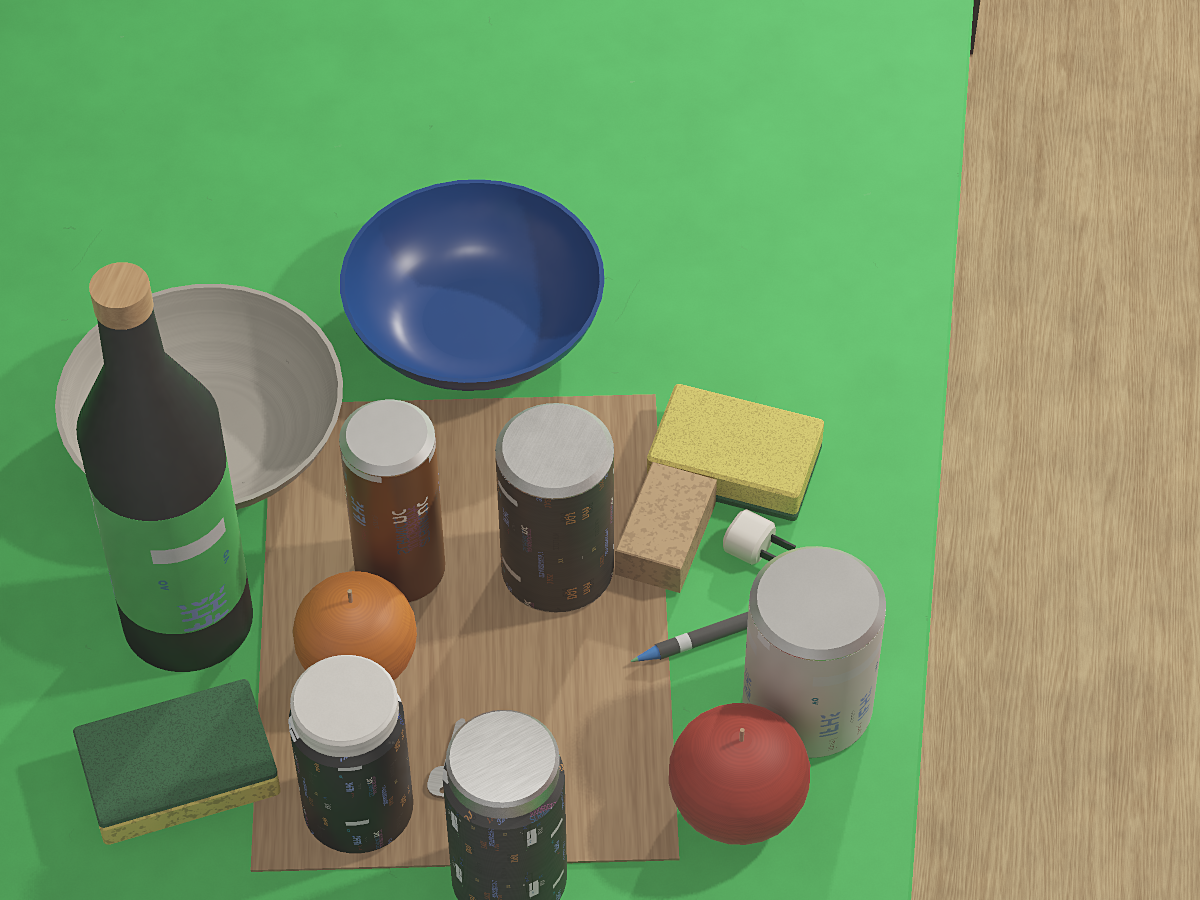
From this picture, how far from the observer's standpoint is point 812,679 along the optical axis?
1.604 metres

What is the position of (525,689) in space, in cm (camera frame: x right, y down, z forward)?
(-4.3, 13.7, 170.0)

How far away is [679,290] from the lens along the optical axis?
1880 mm

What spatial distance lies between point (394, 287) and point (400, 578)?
0.235 metres

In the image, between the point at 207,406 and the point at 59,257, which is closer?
the point at 207,406

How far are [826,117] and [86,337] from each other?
513 mm

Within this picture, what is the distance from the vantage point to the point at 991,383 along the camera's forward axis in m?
2.904

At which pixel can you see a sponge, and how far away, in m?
(176, 761), 1.643 m

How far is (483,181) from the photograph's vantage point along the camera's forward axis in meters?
1.875

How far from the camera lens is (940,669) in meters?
2.707

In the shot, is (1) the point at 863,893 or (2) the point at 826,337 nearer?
(1) the point at 863,893

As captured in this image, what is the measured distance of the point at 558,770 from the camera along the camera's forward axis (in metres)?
1.523

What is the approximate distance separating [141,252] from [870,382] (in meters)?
0.471

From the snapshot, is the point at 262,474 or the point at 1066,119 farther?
the point at 1066,119

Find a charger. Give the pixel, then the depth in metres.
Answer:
(752, 538), 1.739 metres

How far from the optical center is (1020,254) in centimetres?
300.2

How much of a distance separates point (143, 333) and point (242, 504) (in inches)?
9.55

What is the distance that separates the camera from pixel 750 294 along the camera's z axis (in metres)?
1.877

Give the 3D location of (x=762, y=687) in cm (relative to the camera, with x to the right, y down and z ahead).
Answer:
(8.9, 13.0, 163.6)
